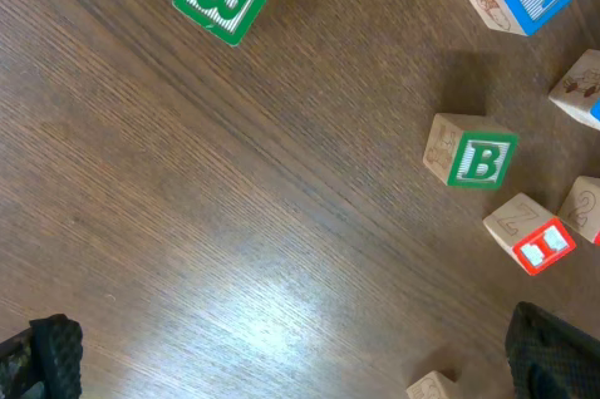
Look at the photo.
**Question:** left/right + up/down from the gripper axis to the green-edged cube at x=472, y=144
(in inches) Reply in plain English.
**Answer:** 3.7 in to the right and 0.2 in up, roughly.

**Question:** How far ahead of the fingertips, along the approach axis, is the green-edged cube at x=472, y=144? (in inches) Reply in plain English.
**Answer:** 4.6 in.

